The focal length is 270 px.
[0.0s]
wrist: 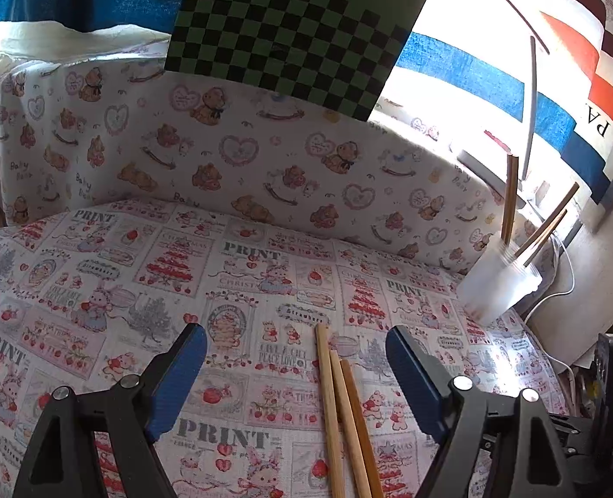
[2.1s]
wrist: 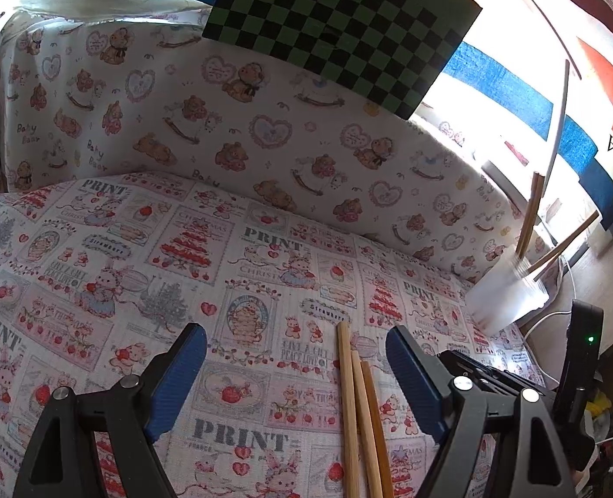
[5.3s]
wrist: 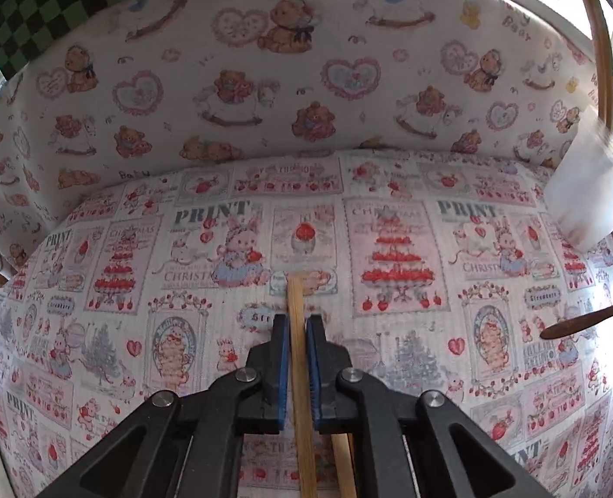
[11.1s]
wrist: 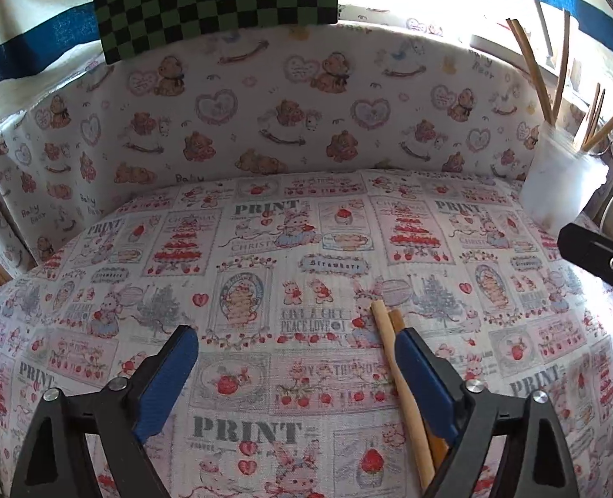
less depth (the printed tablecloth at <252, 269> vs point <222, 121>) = the printed tablecloth at <252, 269>
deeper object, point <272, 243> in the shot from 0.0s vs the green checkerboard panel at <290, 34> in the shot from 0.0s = point <272, 243> in the shot from 0.0s
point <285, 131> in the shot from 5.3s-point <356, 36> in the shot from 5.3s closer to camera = point <356, 36> in the shot from 5.3s
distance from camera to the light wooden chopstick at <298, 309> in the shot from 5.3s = 12.3 cm
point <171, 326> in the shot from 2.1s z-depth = 14.3 cm
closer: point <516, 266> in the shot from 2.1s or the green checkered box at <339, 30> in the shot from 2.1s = the green checkered box at <339, 30> in the shot from 2.1s
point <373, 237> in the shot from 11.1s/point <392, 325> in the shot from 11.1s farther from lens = point <373, 237> in the shot from 11.1s
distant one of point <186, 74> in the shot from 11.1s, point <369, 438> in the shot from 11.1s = point <186, 74> in the shot from 11.1s
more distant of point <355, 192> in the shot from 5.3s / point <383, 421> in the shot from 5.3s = point <355, 192> in the shot from 5.3s
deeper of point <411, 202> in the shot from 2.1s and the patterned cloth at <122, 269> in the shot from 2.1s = point <411, 202> in the shot from 2.1s
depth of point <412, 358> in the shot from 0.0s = 8.7 cm
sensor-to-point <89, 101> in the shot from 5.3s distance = 11.2 cm
